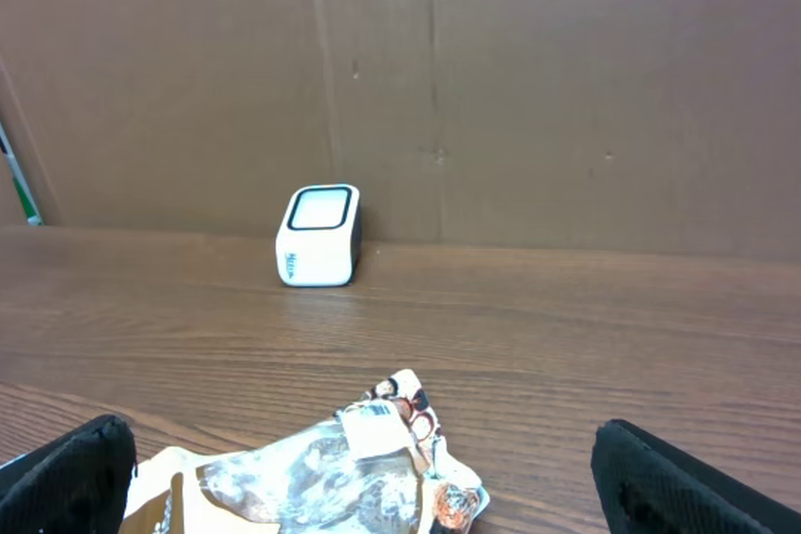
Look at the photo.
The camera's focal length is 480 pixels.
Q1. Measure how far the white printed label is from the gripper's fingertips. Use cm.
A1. The fingertips are 22.6 centimetres from the white printed label.

